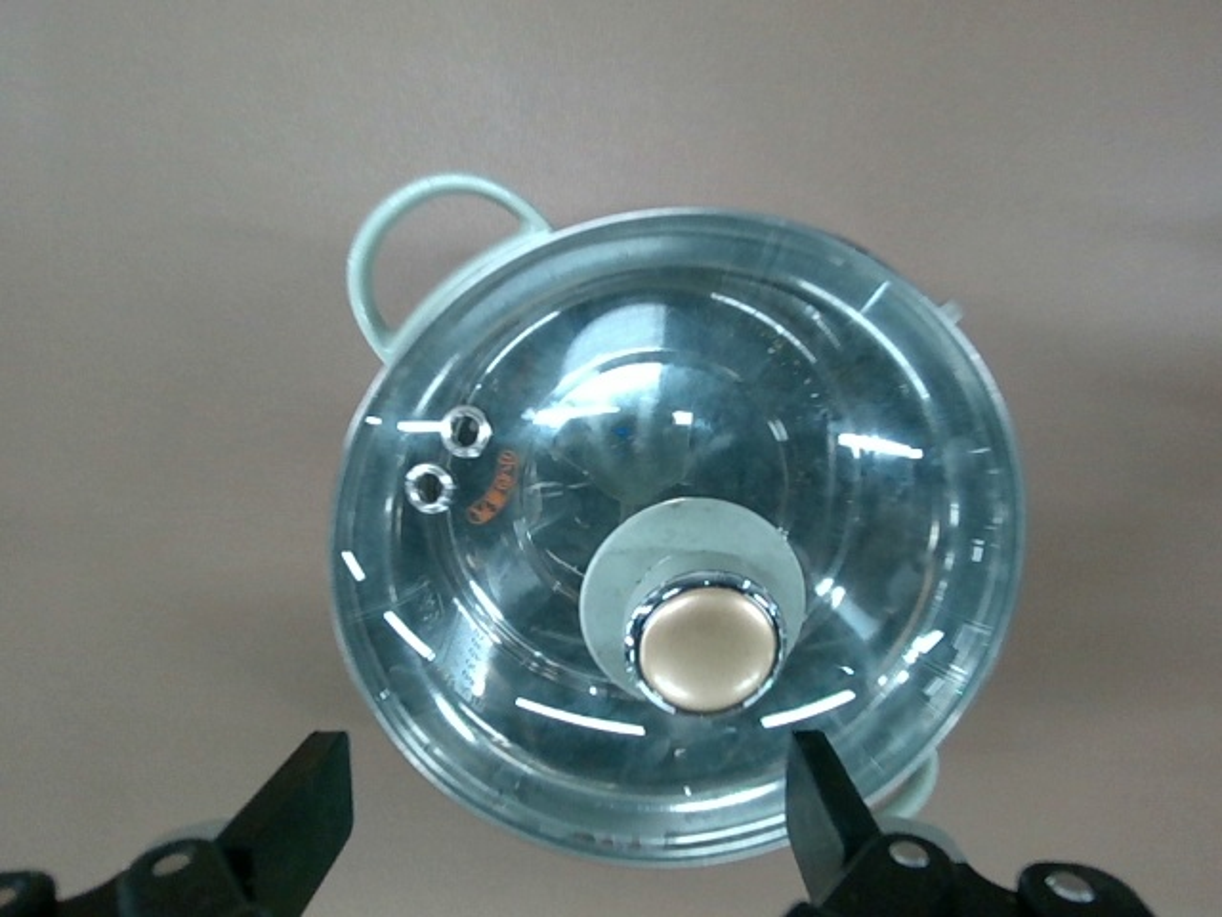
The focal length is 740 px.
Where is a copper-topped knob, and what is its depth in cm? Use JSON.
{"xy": [707, 648], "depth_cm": 20.2}
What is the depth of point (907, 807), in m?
0.34
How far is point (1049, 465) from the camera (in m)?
0.40
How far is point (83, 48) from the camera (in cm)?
32.5
